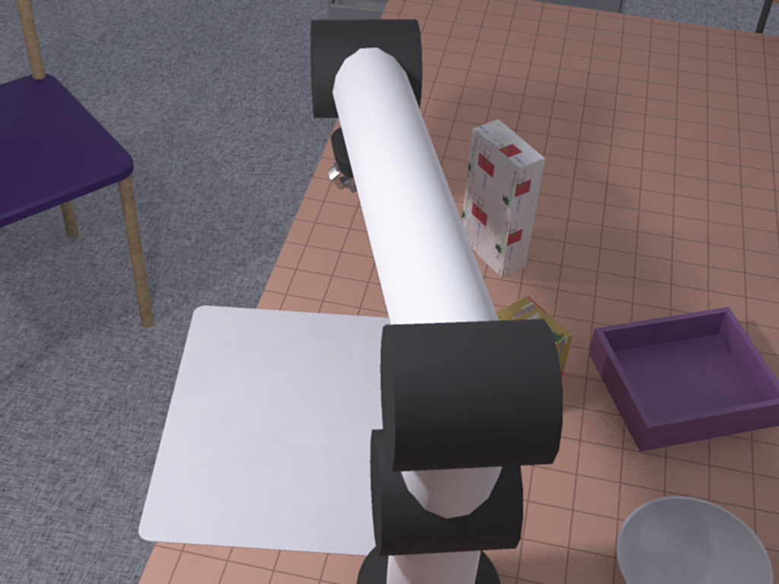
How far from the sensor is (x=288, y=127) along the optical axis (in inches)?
119.80

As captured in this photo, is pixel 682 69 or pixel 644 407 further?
pixel 682 69

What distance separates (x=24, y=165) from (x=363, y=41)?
3.993ft

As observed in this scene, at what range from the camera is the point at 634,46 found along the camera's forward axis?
180.5 centimetres

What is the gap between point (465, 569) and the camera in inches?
36.89

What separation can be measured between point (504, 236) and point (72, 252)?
5.203 ft

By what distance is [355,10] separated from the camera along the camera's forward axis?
302.1 centimetres

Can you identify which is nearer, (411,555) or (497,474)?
(497,474)

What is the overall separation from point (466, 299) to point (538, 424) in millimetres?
117

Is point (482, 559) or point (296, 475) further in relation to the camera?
point (296, 475)

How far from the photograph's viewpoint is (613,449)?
1.192 meters

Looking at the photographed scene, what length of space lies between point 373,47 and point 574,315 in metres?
0.431

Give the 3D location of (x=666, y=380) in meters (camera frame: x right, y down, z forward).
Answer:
(0.324, 0.104, 1.264)

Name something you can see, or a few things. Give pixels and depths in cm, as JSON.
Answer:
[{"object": "tray", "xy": [685, 378], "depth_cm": 126.8}]

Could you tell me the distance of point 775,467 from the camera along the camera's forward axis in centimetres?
118.4

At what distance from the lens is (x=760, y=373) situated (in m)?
1.240

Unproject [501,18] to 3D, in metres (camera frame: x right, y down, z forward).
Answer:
(0.193, -0.469, 1.850)

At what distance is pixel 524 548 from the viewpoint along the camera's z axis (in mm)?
1095
